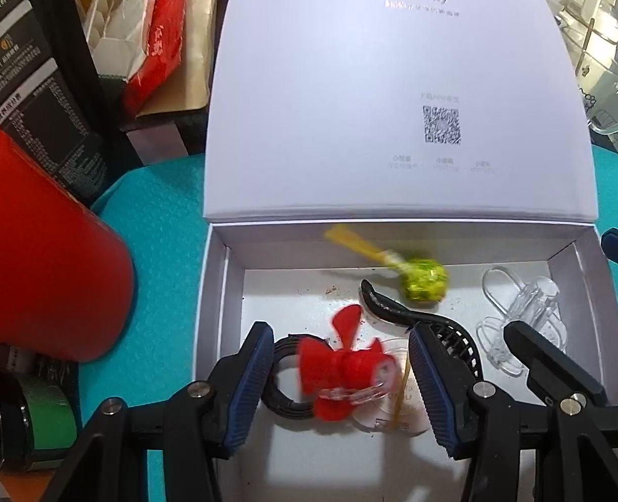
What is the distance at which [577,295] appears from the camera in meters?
0.142

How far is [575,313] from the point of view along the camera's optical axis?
0.142 m

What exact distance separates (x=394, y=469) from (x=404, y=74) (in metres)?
0.205

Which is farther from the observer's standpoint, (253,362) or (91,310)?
(91,310)

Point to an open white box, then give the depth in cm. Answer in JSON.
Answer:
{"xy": [219, 291], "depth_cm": 14.4}

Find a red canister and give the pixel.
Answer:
(17,240)

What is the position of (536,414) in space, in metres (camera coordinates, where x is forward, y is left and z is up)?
(0.059, -0.061, -0.046)

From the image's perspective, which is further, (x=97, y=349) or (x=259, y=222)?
(x=97, y=349)

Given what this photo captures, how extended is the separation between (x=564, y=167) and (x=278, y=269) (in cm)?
17.8

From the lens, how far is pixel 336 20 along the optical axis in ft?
0.418

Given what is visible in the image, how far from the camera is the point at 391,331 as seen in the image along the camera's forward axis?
16.5 centimetres

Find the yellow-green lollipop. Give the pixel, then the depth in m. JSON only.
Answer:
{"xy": [423, 281], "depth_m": 0.153}

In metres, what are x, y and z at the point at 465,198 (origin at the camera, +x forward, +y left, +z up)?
(0.129, -0.072, 0.025)

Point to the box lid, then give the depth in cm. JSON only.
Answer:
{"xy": [400, 84], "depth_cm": 12.7}

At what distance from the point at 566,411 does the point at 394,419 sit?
9.6cm

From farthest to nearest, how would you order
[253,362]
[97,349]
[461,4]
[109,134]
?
[109,134] → [97,349] → [461,4] → [253,362]

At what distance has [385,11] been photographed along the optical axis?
4.95 inches

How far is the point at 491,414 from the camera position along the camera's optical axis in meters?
0.060

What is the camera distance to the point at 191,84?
0.162m

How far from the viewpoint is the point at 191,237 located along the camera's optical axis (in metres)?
0.195

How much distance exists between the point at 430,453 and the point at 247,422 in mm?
118

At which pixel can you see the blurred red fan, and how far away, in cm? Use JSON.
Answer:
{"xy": [345, 364], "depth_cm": 12.4}

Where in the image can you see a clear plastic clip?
(535, 304)
